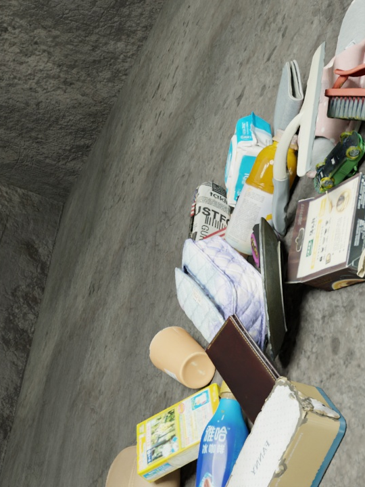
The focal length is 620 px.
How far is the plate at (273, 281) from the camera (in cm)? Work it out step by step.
Edges: (263, 219), (277, 357)
Actual span ~ 17.2 cm
Apparent span = sqrt((277 - 263)**2 + (357 - 219)**2) = 139 px
Distance from the camera = focal length * actual span / apparent span = 620 * 17.2 / 139 = 76.7 cm
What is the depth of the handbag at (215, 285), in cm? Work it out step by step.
Edges: (209, 237), (209, 341)
Actual span ~ 14.9 cm
Apparent span = 341 - 237 = 104 px
Distance from the camera = focal length * actual span / apparent span = 620 * 14.9 / 104 = 88.8 cm
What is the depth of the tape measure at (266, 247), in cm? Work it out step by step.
Edges: (264, 218), (264, 270)
Actual span ~ 7.2 cm
Apparent span = 270 - 218 = 52 px
Distance from the camera = focal length * actual span / apparent span = 620 * 7.2 / 52 = 85.8 cm
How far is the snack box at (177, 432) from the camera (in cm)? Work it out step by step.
Edges: (216, 383), (139, 475)
Actual span ~ 16.9 cm
Apparent span = sqrt((216 - 139)**2 + (475 - 383)**2) = 120 px
Distance from the camera = focal length * actual span / apparent span = 620 * 16.9 / 120 = 87.3 cm
